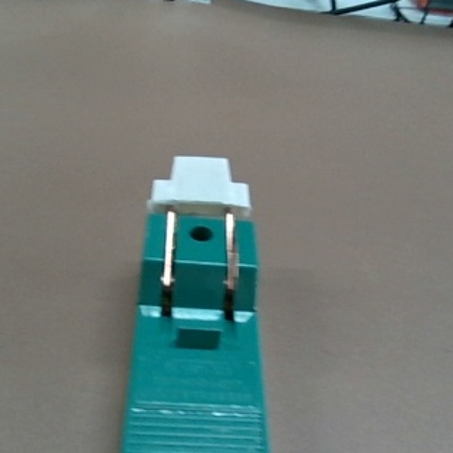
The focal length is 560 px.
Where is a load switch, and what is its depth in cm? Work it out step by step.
Position in the image: (194, 404)
Endpoints: (133, 344), (261, 354)
Span in the image = sqrt((261 - 133)^2 + (354 - 344)^2) = 128 px
Actual span: about 4.1 cm
Depth = focal length * actual span / span in the image = 560 * 4.1 / 128 = 17.9 cm
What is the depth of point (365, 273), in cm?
26.4
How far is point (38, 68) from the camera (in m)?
0.392
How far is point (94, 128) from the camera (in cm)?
33.7
